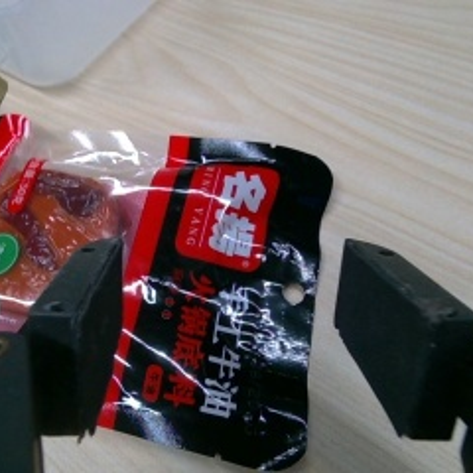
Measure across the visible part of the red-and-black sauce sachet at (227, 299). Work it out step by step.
True size ~ 6.1 cm
Opposite edges: (139, 284), (312, 315)
Size in pixels = sqrt((312 - 139)**2 + (315 - 284)**2) = 176 px
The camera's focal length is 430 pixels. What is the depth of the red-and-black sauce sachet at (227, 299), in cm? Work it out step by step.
Depth = focal length * true size / size in pixels = 430 * 6.1 / 176 = 14.9 cm
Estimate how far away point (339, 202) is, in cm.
17.2
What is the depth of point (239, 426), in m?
0.132
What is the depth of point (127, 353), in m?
0.141
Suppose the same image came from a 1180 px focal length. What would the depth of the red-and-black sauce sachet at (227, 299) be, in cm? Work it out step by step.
Depth = focal length * true size / size in pixels = 1180 * 6.1 / 176 = 40.9 cm
